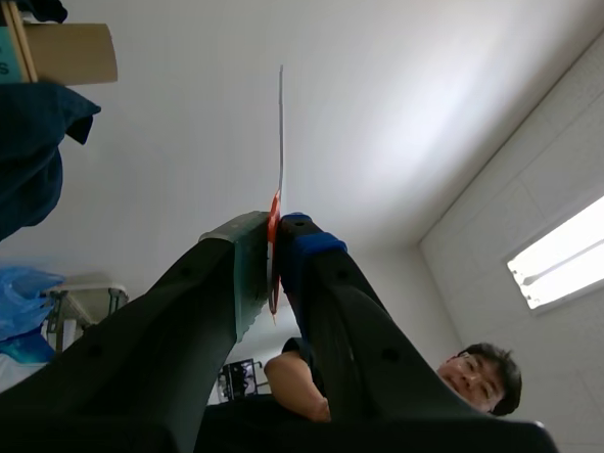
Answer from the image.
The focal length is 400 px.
### I'd like to know the distance between the spot at (389,36) and the spot at (509,272). I need it in feet.
The distance is about 4.4 feet.

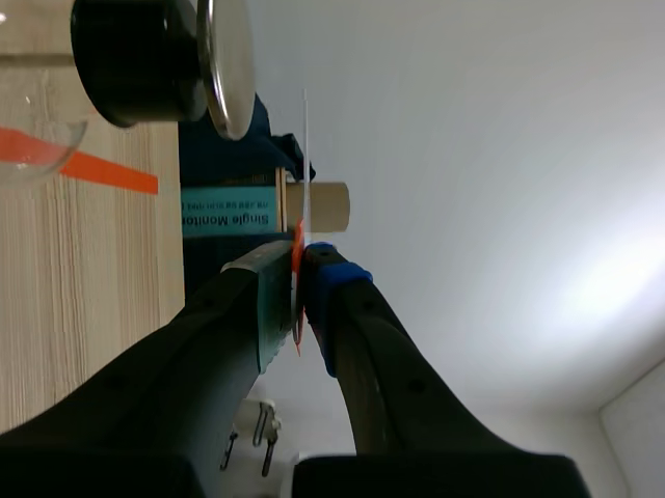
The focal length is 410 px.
### I'd like to know the distance between the spot at (527,252) and the spot at (476,295). I need it in feet.
The distance is about 0.8 feet.

